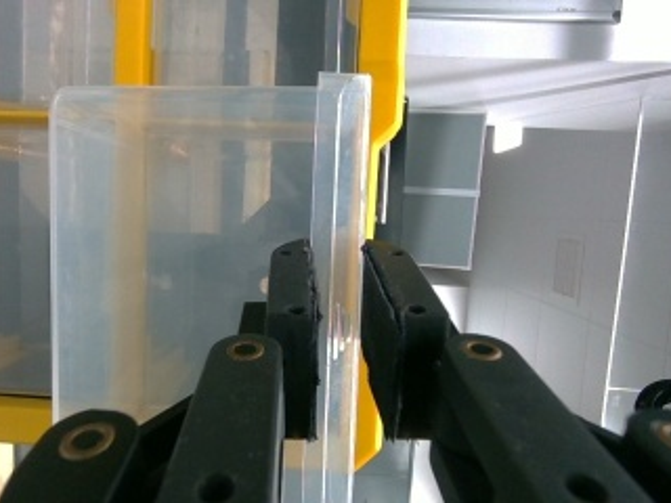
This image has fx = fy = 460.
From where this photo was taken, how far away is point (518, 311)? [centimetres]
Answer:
256.7
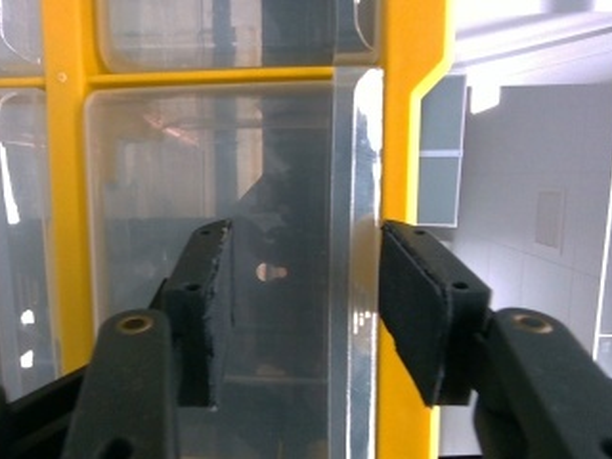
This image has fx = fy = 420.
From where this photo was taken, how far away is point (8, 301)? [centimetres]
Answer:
11.3
